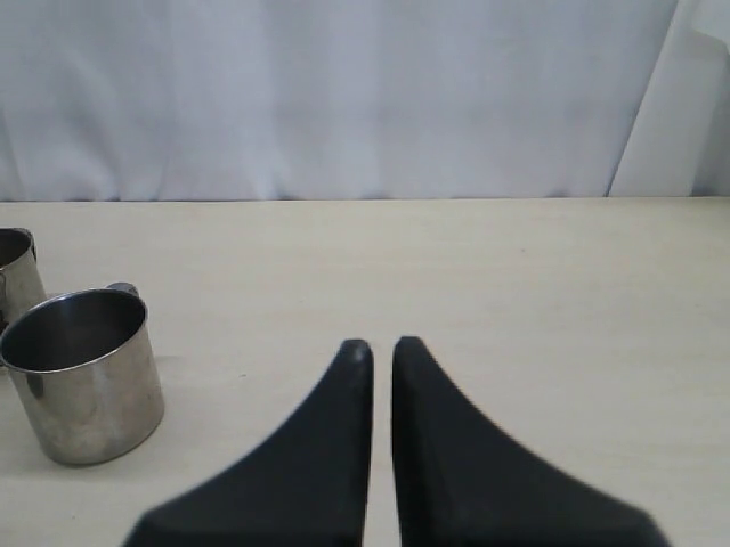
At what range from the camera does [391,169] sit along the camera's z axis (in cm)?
69.6

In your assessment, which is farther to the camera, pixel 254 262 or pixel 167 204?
pixel 167 204

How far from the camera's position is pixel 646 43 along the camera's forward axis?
2.050 feet

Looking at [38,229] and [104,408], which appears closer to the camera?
[104,408]

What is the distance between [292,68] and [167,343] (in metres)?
0.338

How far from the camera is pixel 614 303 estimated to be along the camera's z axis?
20.03 inches

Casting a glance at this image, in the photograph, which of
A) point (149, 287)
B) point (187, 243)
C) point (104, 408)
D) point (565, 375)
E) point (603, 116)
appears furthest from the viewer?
point (603, 116)

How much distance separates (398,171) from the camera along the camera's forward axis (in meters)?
0.698

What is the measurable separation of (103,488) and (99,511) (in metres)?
0.016

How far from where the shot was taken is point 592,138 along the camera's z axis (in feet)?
2.236

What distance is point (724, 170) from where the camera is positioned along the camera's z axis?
0.705 m

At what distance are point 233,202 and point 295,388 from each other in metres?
0.358

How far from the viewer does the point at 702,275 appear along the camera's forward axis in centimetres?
55.4

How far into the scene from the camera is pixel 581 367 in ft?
1.414

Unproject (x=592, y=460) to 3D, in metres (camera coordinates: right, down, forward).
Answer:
(0.142, 0.131, 0.352)

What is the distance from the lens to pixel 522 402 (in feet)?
1.304

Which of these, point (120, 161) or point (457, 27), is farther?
point (120, 161)

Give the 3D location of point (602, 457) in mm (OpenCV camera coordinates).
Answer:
(149, 129, 355)

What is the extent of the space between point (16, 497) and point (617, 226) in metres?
0.614

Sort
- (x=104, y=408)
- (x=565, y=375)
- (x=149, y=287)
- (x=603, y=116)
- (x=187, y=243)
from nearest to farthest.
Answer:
1. (x=104, y=408)
2. (x=565, y=375)
3. (x=149, y=287)
4. (x=187, y=243)
5. (x=603, y=116)

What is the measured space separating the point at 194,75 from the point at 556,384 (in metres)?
0.492

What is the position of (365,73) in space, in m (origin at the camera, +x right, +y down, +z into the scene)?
(0.002, -0.200, 0.635)

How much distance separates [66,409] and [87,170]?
1.455 feet
